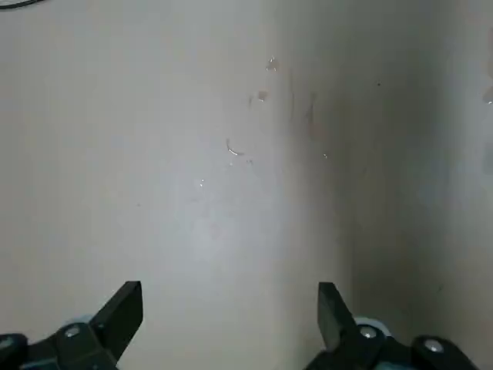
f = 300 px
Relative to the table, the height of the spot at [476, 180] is 0.0 centimetres.
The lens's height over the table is 52.8 centimetres.
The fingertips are 38.7 centimetres off the table.
